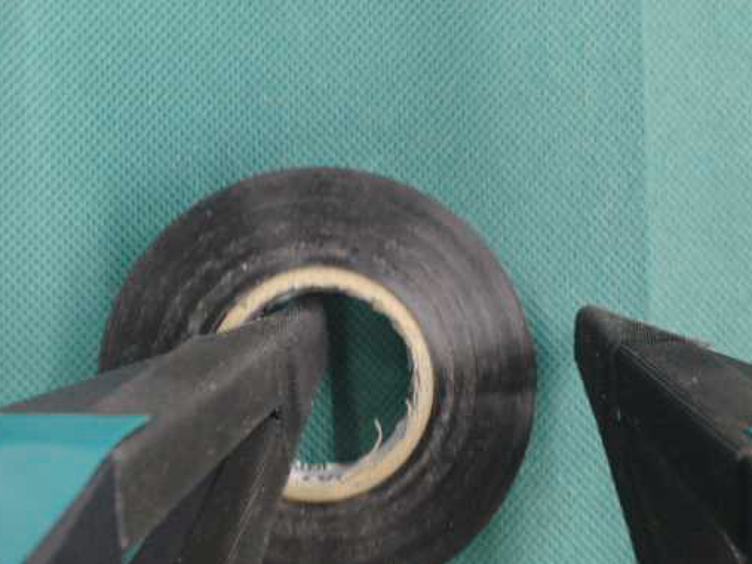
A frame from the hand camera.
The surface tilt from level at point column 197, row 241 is 3°.
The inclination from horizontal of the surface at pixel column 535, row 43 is 0°.
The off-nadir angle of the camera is 3°.
